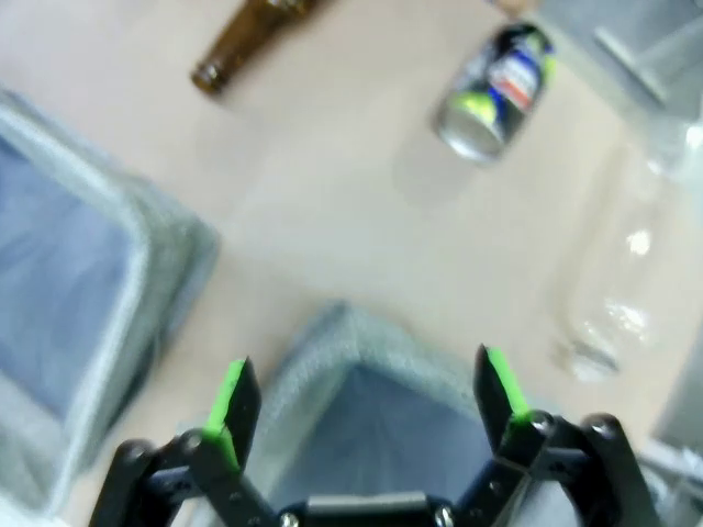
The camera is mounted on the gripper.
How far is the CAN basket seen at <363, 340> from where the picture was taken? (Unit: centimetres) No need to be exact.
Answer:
about 25 cm
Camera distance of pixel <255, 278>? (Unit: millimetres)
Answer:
about 261 mm
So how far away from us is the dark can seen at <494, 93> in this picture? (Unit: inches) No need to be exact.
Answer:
about 9 in
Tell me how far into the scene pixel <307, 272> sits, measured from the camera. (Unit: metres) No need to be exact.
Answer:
about 0.27 m
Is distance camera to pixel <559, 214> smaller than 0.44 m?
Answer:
yep
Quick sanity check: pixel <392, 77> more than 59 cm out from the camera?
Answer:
nope
